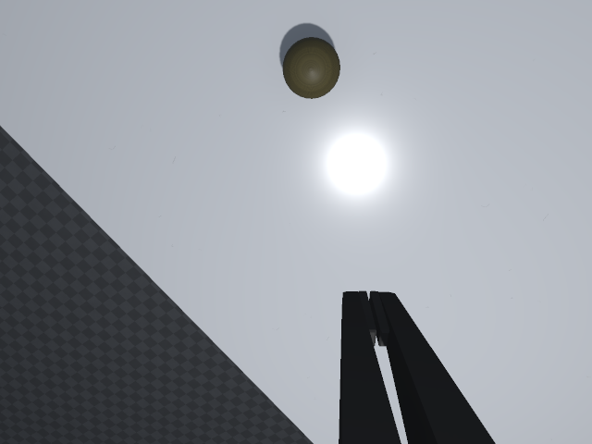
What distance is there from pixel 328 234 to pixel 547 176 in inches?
10.06

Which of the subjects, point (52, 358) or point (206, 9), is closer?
point (206, 9)

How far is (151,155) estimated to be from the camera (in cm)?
47.1

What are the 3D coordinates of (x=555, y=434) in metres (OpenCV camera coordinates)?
(0.390, 0.319, 0.607)

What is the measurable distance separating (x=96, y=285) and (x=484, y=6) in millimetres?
1374

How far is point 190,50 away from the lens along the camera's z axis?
424mm

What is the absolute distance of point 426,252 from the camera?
1.644ft

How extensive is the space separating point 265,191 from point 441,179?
20.5cm

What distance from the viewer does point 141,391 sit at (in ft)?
5.104

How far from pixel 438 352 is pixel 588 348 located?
197mm

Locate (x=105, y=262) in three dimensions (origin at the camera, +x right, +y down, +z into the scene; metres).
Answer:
(-0.629, 0.133, 1.337)

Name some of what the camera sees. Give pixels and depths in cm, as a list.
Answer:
- ball [311, 67]: 37.1 cm

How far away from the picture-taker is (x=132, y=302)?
139.6 centimetres

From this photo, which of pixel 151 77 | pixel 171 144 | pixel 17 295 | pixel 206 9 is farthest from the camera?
pixel 17 295

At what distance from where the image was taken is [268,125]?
45.0 centimetres

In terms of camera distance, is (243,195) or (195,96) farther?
(243,195)

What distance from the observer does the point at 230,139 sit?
1.504 feet

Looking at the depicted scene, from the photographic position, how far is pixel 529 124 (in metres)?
0.435
